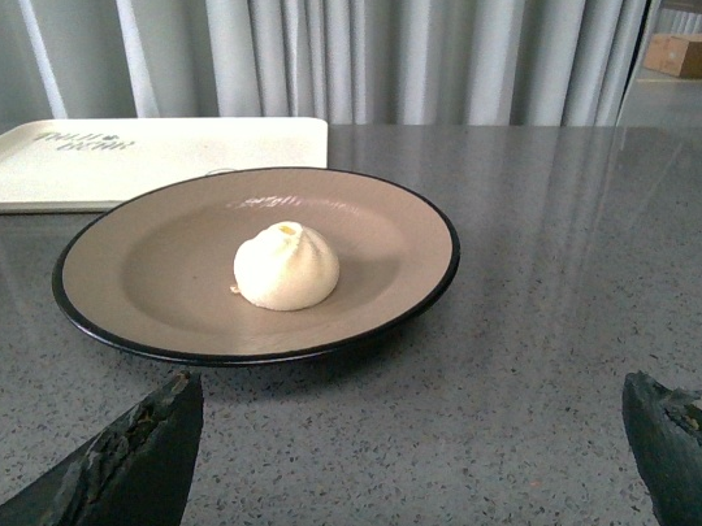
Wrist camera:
Where along the depth axis is the spot at pixel (258,85), counting from the camera? In cm, please. A rough figure will do. Answer in JSON. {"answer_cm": 70}
Length of the straight line joining the spot at pixel (384,259) and the spot at pixel (21,413)? In cm, please. A rough figure will do. Answer in JSON. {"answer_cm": 21}
For this image, determine the depth of the spot at pixel (384,259). In cm, please. A rough figure will do. Answer in JSON. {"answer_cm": 32}
